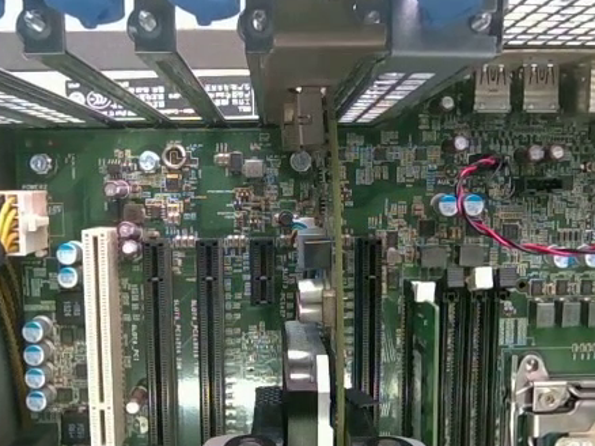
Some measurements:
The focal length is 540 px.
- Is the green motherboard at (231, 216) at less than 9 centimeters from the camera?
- no
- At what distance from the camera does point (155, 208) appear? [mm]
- around 207 millimeters
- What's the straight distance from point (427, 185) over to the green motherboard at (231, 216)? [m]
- around 0.077 meters
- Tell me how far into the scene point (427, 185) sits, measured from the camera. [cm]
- around 21.1 centimeters
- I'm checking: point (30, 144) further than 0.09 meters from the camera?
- yes
